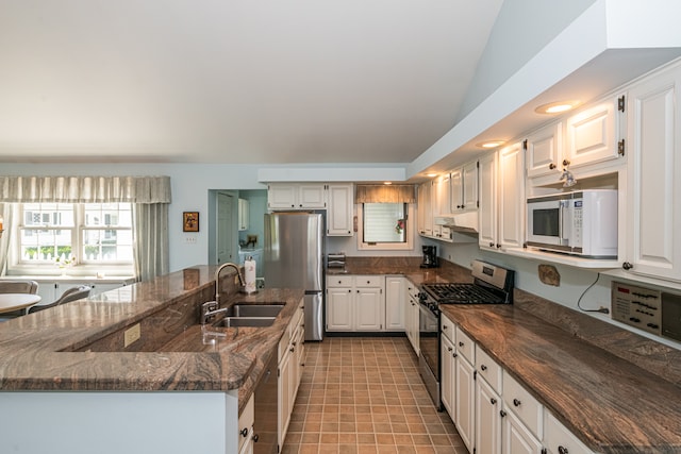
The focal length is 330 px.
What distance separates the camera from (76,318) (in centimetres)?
144

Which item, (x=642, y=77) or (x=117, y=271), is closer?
(x=642, y=77)

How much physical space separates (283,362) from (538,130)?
6.73 ft

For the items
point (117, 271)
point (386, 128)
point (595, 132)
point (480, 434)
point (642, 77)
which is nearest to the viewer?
point (642, 77)

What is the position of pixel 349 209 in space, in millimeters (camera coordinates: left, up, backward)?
(-124, 233, -4539)

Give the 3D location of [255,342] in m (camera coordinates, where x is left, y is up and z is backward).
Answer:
(0.43, -0.59, -1.70)

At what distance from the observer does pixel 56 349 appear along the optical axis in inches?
43.1

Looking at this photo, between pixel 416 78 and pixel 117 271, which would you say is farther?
pixel 117 271

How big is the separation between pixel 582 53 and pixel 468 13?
202 cm

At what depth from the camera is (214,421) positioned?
0.85 metres

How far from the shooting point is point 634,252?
4.20 feet

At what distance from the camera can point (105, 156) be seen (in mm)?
4660

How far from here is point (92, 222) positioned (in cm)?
513

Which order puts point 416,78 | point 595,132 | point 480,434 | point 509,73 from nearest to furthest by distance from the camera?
point 595,132 → point 480,434 → point 509,73 → point 416,78

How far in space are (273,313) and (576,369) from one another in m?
1.94

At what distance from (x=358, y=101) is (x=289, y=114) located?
79 cm

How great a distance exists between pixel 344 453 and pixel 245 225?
6.01 meters

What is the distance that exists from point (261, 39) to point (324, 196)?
2.06 meters

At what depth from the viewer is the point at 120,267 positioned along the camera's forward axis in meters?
5.07

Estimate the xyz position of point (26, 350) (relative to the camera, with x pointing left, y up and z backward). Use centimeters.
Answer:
(98, -39, -104)

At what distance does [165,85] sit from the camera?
11.1ft

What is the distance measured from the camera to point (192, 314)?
217 centimetres

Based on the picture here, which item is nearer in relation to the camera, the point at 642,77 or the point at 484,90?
the point at 642,77
